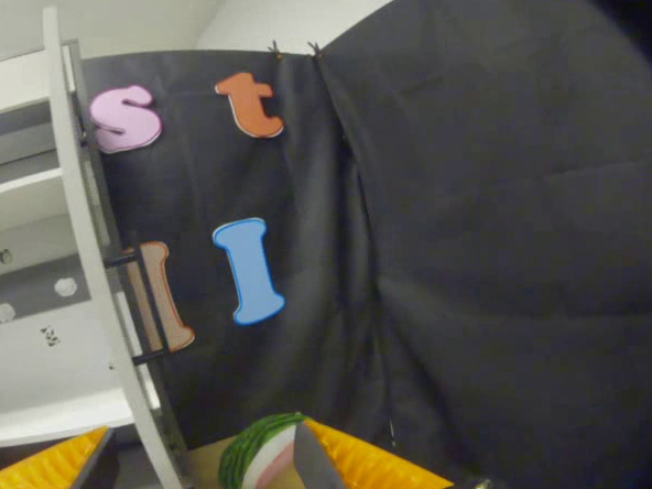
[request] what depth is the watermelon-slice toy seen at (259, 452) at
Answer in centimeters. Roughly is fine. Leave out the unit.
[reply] 62
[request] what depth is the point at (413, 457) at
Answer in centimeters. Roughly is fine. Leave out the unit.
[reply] 107
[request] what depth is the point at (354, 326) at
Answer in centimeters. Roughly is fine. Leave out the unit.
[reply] 111
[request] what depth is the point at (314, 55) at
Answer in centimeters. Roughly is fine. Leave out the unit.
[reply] 124
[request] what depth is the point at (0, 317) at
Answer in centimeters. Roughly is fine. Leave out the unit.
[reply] 52
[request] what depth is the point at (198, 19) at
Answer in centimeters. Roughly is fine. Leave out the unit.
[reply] 195
